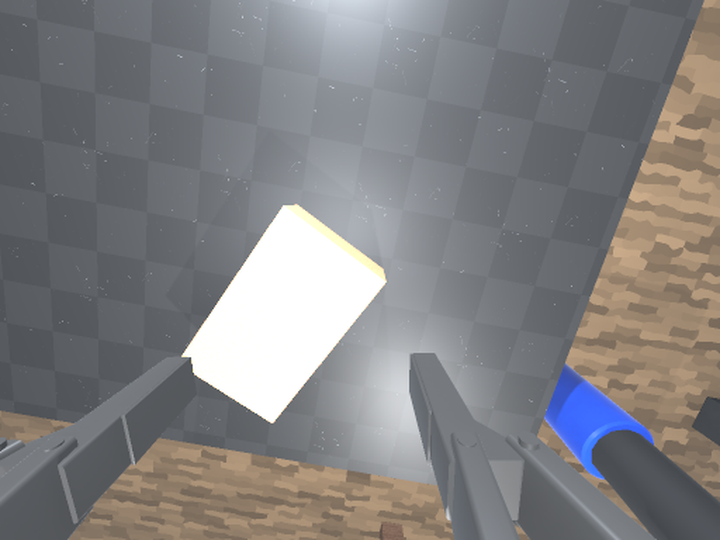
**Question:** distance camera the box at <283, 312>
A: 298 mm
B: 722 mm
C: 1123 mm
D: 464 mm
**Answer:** A

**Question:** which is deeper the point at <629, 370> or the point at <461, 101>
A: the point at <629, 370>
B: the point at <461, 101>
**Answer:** A

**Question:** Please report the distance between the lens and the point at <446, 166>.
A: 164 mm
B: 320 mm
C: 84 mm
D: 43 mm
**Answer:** B

